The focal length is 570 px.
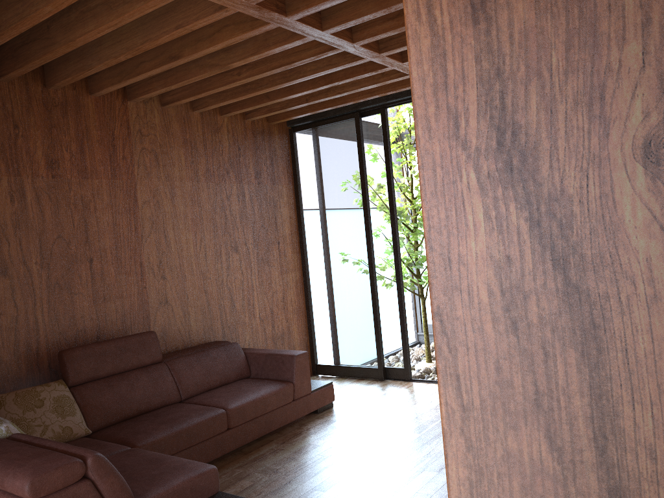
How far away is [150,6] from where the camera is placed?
244cm

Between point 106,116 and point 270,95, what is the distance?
1.16 metres

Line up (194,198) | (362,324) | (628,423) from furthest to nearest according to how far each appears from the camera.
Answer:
(362,324) → (194,198) → (628,423)

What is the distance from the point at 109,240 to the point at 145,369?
2.84 feet

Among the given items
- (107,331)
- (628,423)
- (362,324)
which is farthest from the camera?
(362,324)

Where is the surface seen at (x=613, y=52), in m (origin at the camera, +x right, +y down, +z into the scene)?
(0.12, -0.09, 0.25)

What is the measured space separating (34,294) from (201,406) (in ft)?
3.80

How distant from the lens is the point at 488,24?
28 cm

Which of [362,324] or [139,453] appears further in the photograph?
[362,324]

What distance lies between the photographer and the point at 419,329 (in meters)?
6.97

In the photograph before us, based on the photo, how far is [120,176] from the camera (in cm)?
381

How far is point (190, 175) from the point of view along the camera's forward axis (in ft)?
14.1

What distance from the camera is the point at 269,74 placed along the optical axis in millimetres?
3576

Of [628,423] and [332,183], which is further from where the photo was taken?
[332,183]

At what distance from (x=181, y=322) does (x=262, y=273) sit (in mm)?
920

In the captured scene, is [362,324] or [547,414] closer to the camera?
[547,414]

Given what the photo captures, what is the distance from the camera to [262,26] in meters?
2.79

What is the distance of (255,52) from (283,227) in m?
2.10

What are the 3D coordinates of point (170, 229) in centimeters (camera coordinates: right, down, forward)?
(-122, -17, 411)

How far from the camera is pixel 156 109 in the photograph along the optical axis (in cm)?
407

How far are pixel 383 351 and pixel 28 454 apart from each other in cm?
320

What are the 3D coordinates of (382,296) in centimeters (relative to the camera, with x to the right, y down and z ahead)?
(35, 38, 487)

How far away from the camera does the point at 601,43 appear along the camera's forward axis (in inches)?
9.8
